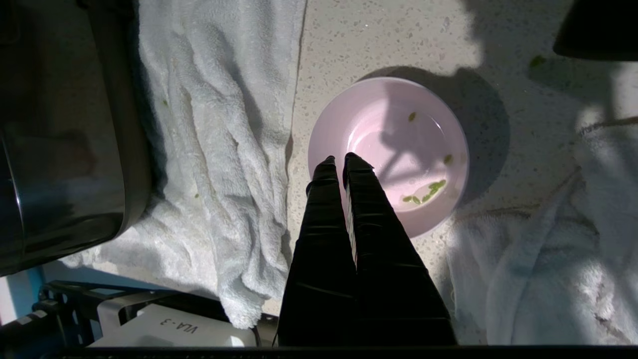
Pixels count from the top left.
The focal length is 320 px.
Under 10 cm from the camera, the point at 451,94? (yes/no) No.
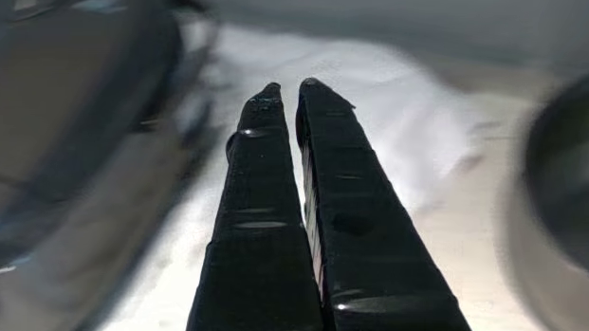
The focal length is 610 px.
Under 33 cm from the camera, the point at 506,128? (yes/no) No.
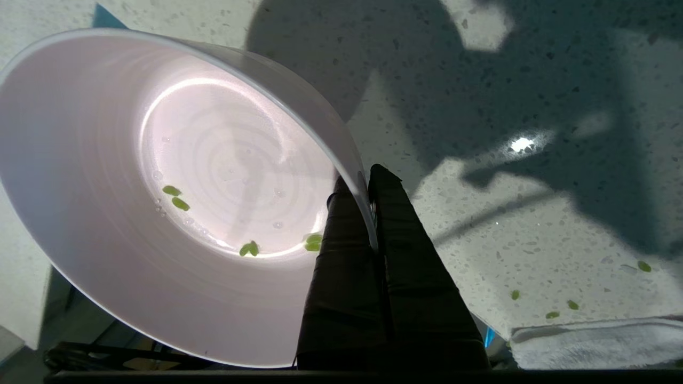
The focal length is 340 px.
Under 8.2 cm from the camera, the bowl at 159,223? (yes/no) No.
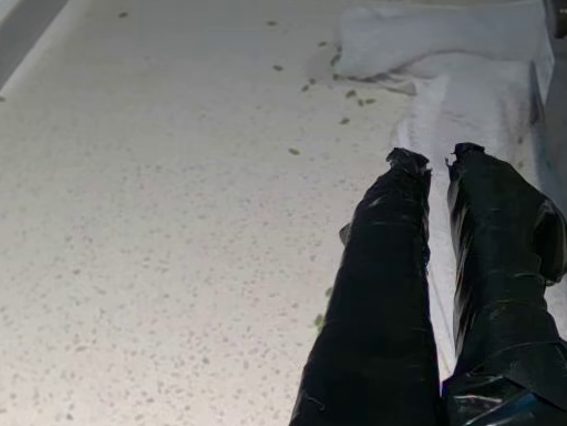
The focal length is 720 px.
Under 30 cm from the camera, the point at 100,327? (yes/no) No.
